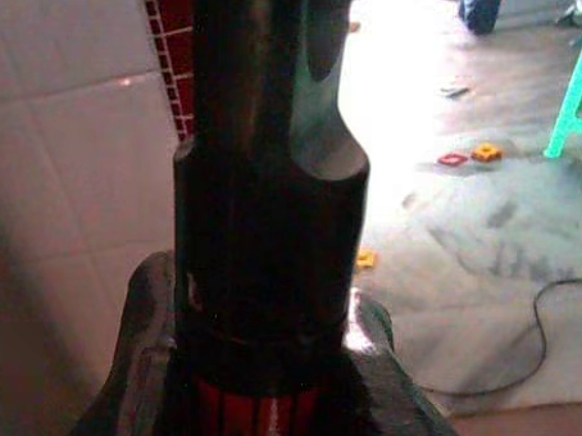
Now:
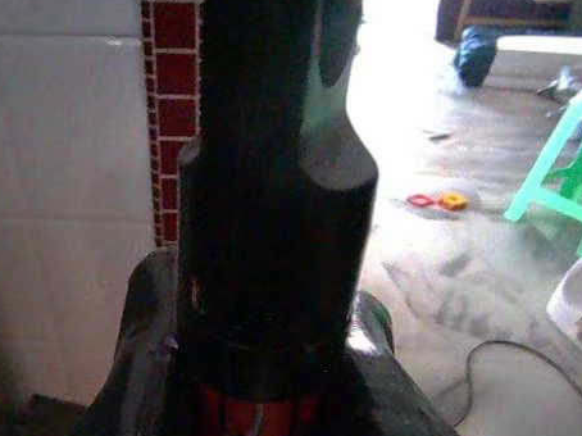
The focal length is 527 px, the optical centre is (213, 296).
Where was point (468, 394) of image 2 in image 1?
[542, 338]
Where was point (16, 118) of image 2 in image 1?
[62, 166]
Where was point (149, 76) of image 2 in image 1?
[173, 101]
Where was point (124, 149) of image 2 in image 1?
[163, 171]
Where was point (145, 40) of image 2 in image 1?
[164, 71]
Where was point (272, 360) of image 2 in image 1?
on the gripper
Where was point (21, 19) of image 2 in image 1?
[53, 79]
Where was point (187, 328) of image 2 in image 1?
on the gripper
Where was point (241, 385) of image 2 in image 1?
on the gripper
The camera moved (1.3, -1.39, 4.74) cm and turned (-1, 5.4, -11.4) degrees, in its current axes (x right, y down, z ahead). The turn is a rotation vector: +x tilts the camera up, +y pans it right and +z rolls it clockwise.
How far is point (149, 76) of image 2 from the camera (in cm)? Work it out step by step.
Match in image 1: (173, 101)
Lens distortion: small
With the camera's turn undone = (173, 101) rotated by (1, -5.4, 11.4) degrees = (164, 80)
Disparity in x = 164 - 149 = 15 px
Pixels from centre = 164 - 213 = -49 px
Depth = (focal length * move right - pixels from centre * move ahead) / disparity = (527 * 1.3 - (-49) * 4.74) / 15 = (685.1 - (-232.26)) / 15 = 917.36 / 15 = 61.2 cm
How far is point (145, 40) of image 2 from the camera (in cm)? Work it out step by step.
Match in image 1: (164, 71)
Lens distortion: small
With the camera's turn undone = (164, 71) rotated by (1, -5.4, 11.4) degrees = (161, 48)
Disparity in x = 161 - 145 = 16 px
Pixels from centre = 161 - 213 = -52 px
Depth = (focal length * move right - pixels from centre * move ahead) / disparity = (527 * 1.3 - (-52) * 4.74) / 16 = (685.1 - (-246.48)) / 16 = 931.58 / 16 = 58.2 cm
